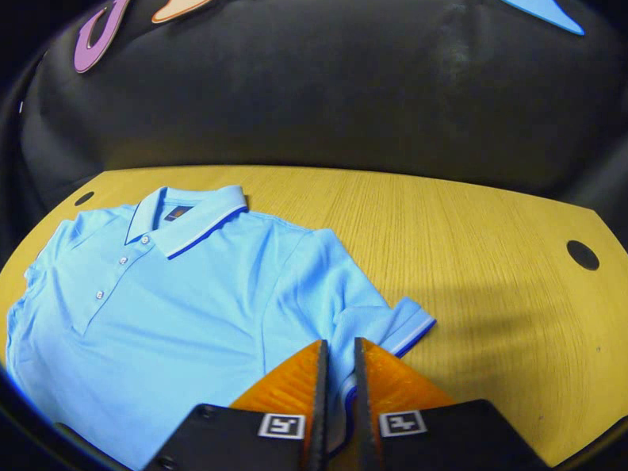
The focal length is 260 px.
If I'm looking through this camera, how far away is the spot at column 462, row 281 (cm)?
17.1
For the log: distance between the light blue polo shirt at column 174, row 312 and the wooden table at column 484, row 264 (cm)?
26.2
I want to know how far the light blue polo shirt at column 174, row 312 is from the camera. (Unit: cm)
16.9
